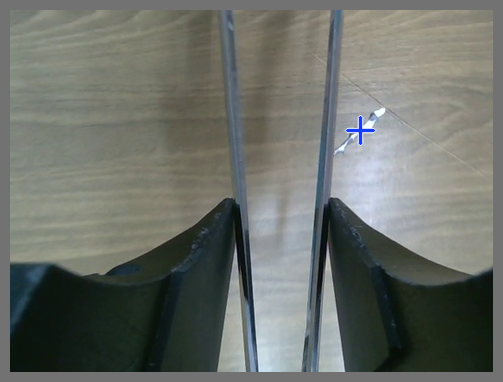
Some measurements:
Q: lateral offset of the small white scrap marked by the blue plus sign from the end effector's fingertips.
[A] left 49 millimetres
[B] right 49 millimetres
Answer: B
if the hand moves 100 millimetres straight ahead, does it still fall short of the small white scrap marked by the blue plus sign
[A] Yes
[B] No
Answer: B
